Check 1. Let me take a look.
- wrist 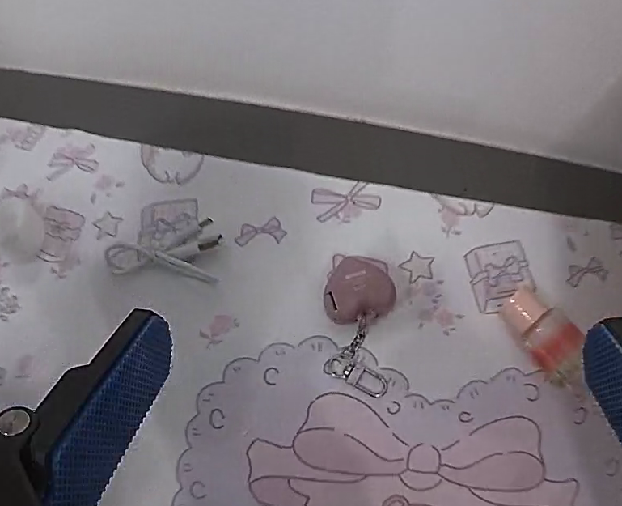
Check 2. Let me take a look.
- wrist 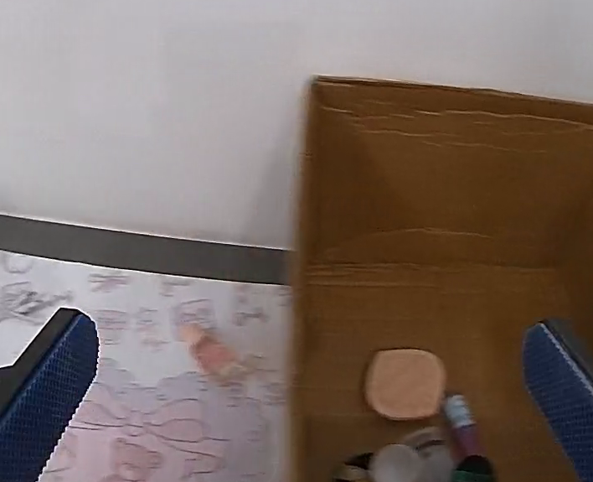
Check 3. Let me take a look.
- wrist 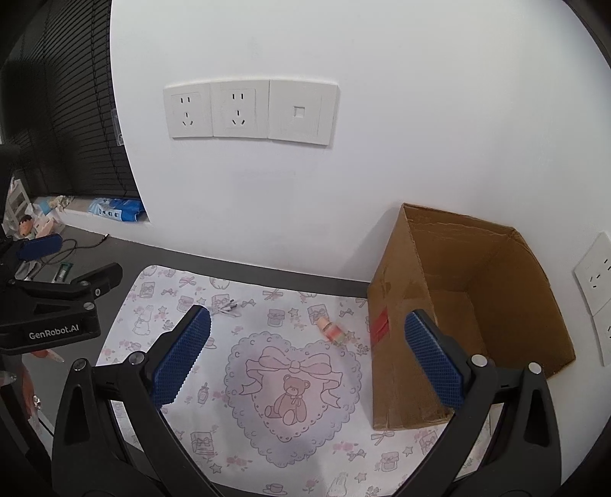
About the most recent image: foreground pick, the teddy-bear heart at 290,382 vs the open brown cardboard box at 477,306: the teddy-bear heart
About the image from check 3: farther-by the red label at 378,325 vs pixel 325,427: 83 mm
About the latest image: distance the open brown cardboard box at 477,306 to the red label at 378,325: 270 mm
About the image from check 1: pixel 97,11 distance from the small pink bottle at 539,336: 345 mm
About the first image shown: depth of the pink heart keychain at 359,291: 267 mm
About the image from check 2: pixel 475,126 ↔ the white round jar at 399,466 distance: 266 mm
